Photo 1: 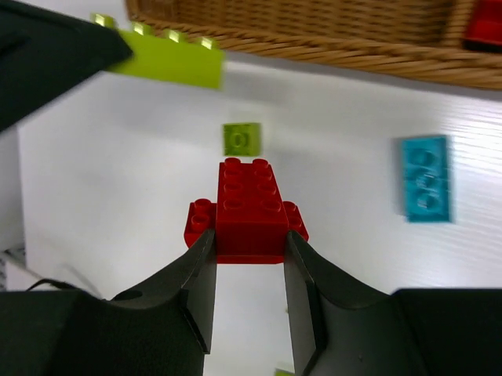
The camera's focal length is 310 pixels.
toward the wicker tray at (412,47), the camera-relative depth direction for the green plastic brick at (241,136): closer
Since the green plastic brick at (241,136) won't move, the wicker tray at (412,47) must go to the left in the image to meet it.
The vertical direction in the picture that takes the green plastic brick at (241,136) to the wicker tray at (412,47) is up.
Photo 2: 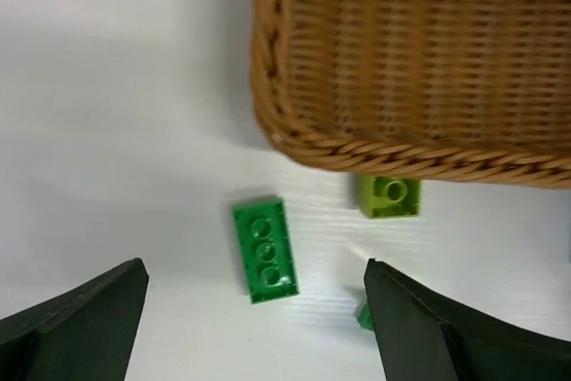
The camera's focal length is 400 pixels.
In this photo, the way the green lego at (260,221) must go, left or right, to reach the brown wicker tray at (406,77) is right.
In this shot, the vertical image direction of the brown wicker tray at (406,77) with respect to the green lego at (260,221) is up.
